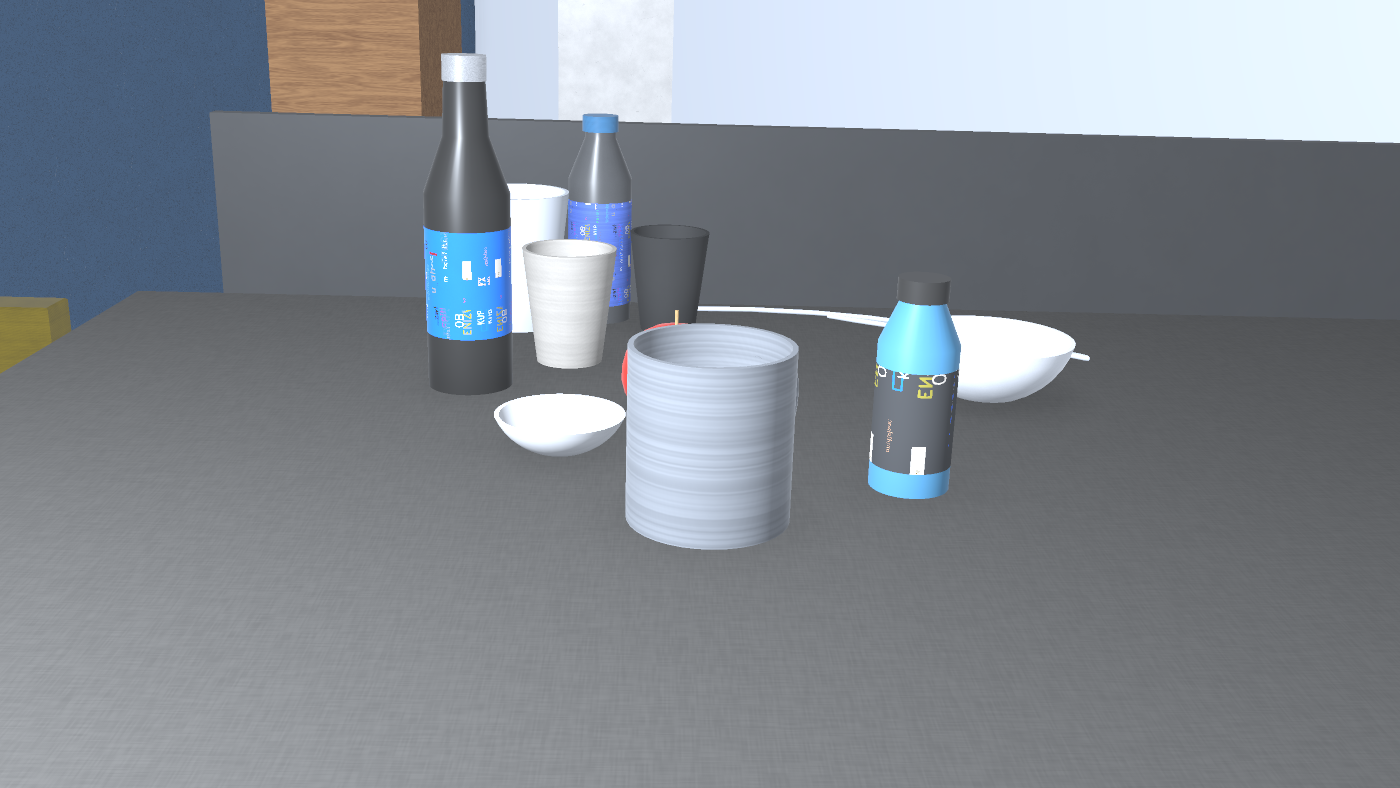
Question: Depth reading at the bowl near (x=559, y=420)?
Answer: 86.9 centimeters

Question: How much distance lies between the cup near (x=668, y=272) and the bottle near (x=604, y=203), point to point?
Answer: 8.2 centimeters

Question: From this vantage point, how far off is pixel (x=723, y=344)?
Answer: 75.7 centimeters

